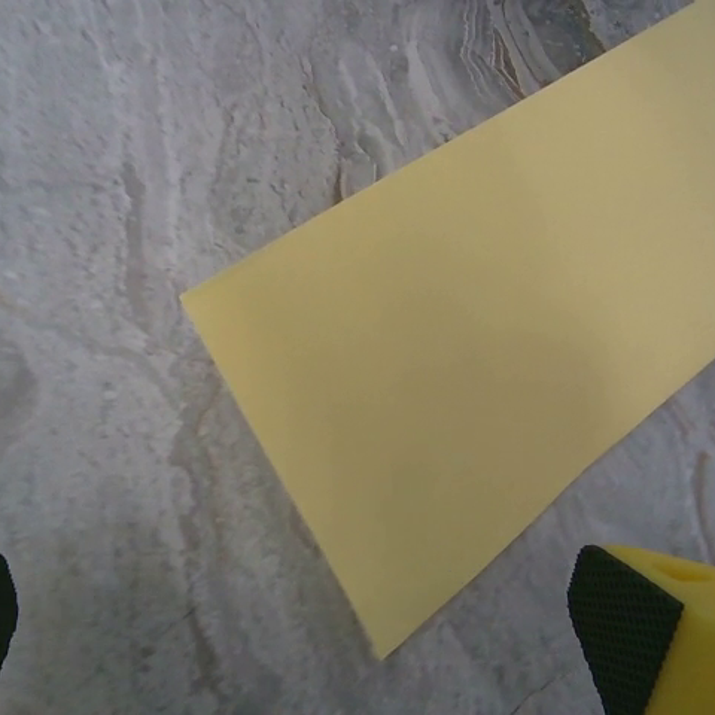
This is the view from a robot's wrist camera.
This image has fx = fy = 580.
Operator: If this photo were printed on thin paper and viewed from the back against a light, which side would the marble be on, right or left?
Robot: Right
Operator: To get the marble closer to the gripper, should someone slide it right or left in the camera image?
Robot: Right
